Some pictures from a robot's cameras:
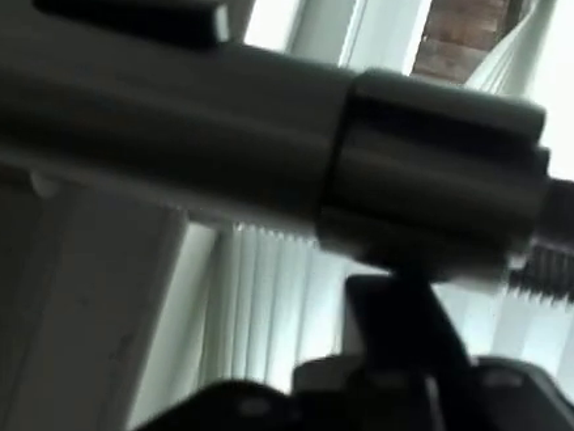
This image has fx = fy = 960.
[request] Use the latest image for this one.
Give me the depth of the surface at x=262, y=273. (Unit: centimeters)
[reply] 47.4
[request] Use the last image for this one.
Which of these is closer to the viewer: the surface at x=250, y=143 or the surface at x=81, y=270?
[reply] surface at x=250, y=143
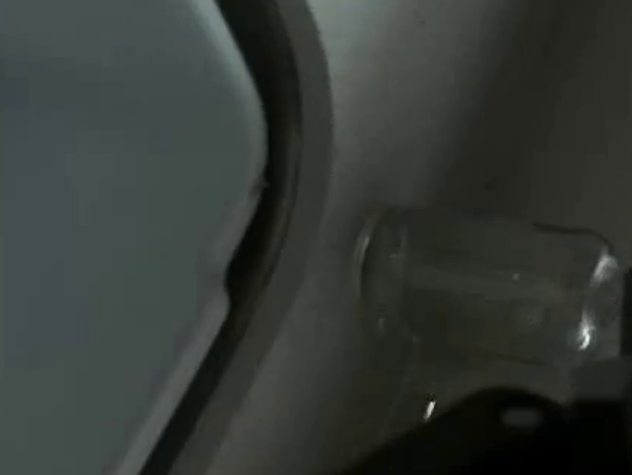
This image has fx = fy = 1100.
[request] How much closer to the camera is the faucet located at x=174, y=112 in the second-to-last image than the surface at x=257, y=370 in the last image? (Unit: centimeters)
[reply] 35.4
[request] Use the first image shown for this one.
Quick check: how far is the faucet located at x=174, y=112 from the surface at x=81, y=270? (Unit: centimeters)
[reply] 31.3
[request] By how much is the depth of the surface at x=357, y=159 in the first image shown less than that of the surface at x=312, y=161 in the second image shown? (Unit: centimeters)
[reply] 38.8
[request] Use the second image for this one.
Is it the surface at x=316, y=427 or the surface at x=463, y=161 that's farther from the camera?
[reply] surface at x=463, y=161
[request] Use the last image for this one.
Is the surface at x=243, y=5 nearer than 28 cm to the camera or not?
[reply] no
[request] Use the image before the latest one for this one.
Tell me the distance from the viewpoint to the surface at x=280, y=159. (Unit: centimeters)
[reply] 15.1
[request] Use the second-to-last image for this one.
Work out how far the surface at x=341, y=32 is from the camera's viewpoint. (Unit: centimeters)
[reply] 53.3
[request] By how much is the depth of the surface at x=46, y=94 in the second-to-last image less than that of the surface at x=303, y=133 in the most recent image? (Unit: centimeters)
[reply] 37.9
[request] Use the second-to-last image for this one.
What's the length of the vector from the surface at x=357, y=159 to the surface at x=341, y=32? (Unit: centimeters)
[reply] 39.3
